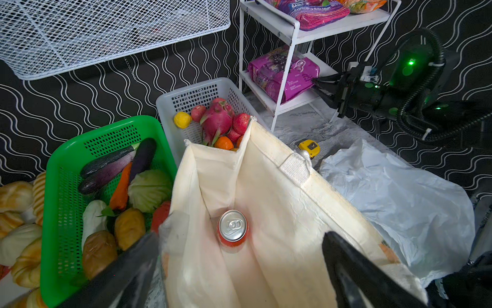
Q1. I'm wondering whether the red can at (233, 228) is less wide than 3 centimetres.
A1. No.

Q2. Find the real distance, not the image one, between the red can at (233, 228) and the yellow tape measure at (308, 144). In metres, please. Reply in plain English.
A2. Going straight from the red can at (233, 228) to the yellow tape measure at (308, 144) covers 0.375 metres.

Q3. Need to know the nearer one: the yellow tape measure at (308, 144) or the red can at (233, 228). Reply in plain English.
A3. Between the yellow tape measure at (308, 144) and the red can at (233, 228), the one more in the foreground is the red can.

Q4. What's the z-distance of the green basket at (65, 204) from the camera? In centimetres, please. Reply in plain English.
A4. The depth of the green basket at (65, 204) is 39.0 centimetres.

